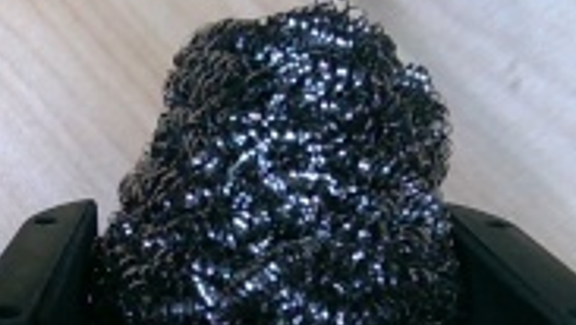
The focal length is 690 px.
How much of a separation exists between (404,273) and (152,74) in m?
0.116

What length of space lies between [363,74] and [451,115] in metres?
0.106

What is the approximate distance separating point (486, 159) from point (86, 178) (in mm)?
106

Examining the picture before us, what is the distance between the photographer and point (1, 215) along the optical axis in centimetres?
17.7

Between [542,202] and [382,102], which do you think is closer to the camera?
[382,102]

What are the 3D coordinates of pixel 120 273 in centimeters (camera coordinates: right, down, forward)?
(-2.1, 1.4, 8.4)

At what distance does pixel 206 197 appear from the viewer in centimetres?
8.0

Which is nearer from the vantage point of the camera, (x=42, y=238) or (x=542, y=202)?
(x=42, y=238)

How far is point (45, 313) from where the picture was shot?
2.82 inches

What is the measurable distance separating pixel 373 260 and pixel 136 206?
30mm

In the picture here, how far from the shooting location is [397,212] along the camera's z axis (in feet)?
0.275

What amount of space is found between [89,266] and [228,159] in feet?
0.088

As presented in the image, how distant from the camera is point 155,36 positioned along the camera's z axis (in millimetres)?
181

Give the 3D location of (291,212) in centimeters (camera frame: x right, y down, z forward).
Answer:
(0.0, 0.6, 8.0)

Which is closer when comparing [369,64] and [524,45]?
[369,64]

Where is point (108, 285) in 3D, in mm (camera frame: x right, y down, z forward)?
(-23, 16, 86)

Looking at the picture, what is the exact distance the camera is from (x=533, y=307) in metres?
0.078

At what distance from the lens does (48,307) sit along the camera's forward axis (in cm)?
7.3

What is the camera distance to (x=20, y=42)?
0.178 meters

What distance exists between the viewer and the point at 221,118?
8.3 centimetres
